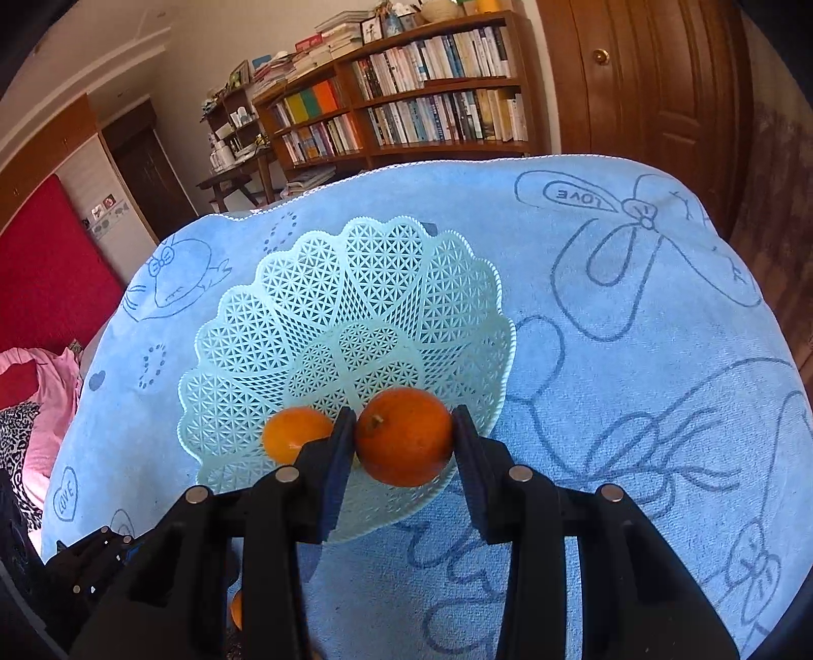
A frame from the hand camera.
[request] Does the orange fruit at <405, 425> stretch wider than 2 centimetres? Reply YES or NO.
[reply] YES.
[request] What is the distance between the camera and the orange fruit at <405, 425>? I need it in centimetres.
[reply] The camera is 10.2 centimetres from the orange fruit at <405, 425>.
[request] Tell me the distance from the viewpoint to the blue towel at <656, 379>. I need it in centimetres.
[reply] The camera is 14.8 centimetres from the blue towel at <656, 379>.
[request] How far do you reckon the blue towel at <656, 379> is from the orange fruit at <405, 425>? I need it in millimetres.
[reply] That's roughly 165 millimetres.
